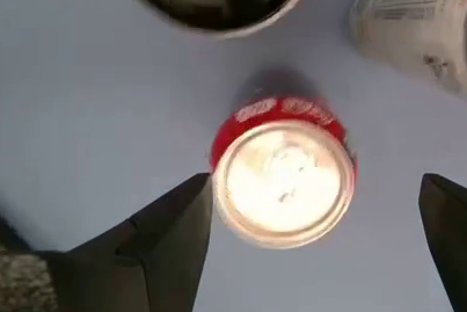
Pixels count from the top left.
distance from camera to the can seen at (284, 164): 14.0 centimetres
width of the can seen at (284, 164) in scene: 6.0 centimetres
